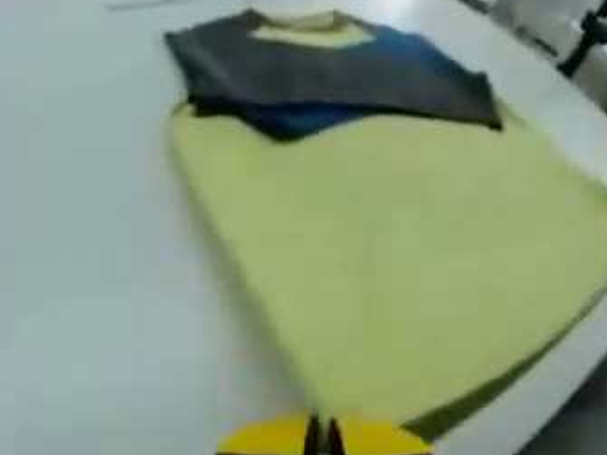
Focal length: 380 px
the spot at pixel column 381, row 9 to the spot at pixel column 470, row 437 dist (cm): 58.6
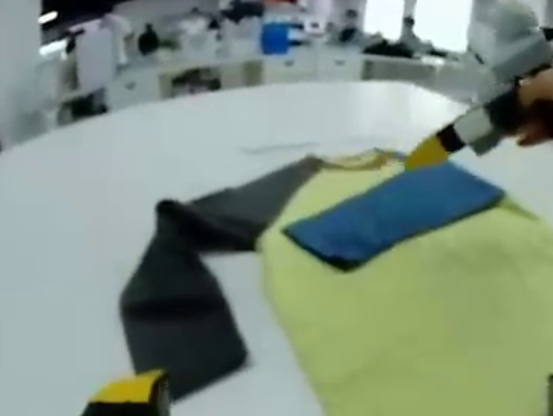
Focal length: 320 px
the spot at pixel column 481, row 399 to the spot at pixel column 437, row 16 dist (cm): 599.7
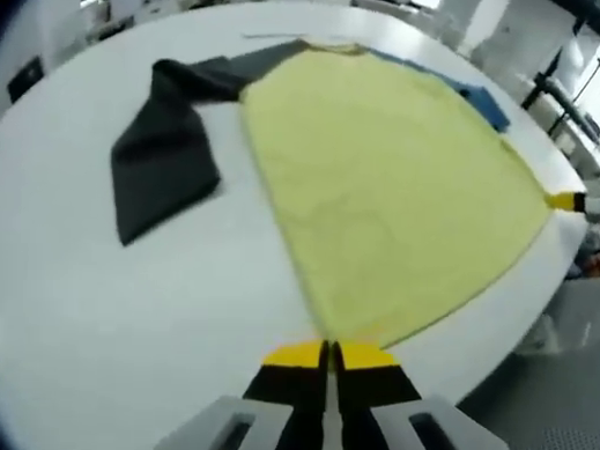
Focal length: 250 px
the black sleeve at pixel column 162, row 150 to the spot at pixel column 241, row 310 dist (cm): 14.4
